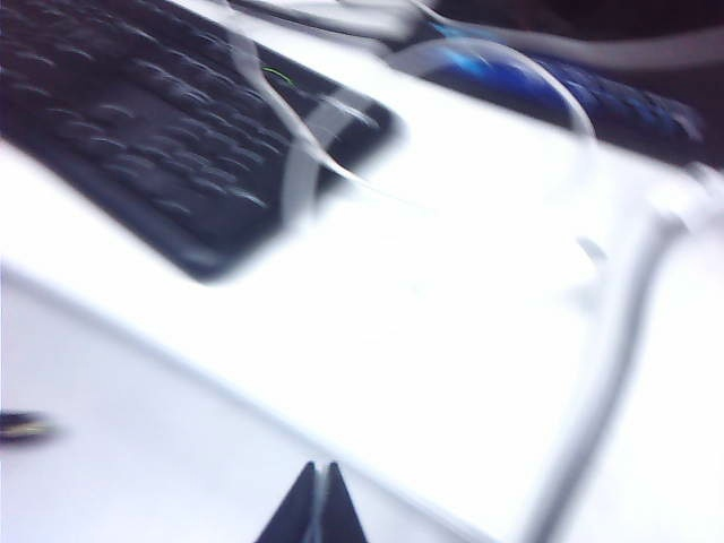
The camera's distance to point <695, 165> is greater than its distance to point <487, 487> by 5 inches.
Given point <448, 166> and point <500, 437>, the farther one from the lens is point <448, 166>.
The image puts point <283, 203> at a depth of 10 inches.
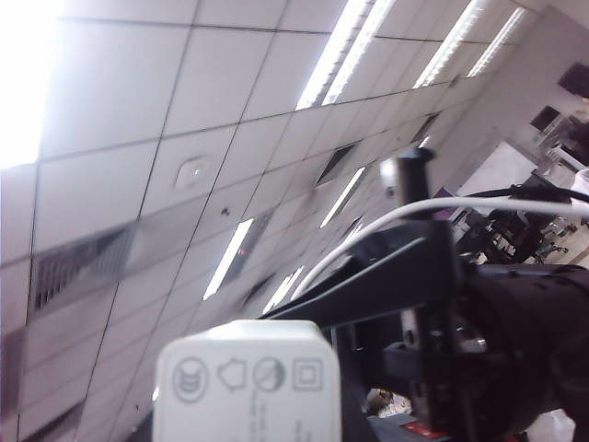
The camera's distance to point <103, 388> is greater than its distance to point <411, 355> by 158 inches.
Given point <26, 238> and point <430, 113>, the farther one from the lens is point <430, 113>.
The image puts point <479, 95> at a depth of 275 inches.
